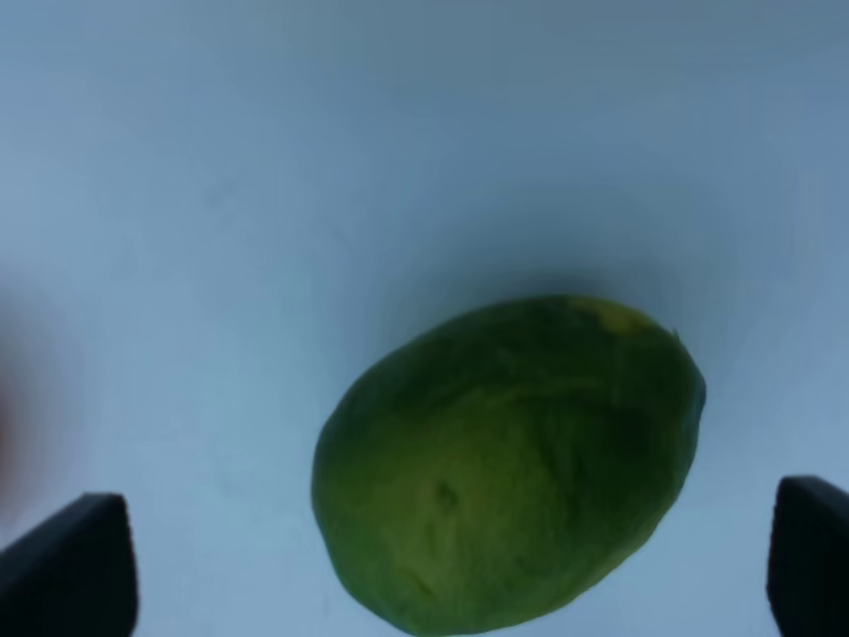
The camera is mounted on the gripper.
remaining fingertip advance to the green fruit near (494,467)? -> 0.020 meters
